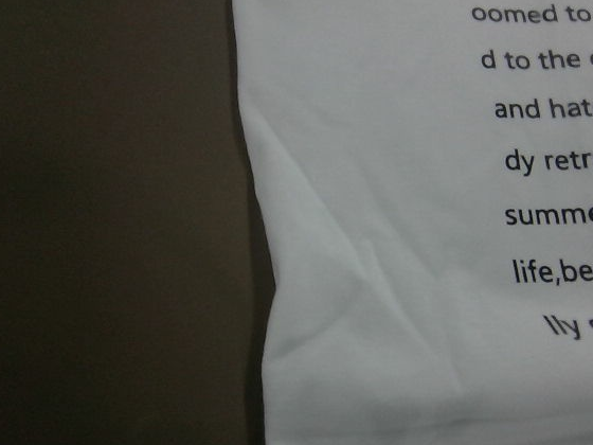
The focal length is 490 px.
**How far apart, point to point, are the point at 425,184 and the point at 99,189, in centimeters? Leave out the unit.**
11.8

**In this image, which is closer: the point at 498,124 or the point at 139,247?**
point at 139,247

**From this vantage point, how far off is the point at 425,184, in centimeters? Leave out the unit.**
18.7

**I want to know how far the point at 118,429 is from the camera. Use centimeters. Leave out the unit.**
15.4

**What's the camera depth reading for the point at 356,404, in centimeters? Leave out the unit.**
15.9

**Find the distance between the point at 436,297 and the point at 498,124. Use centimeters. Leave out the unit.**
7.5

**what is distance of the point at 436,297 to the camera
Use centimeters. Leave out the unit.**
17.6

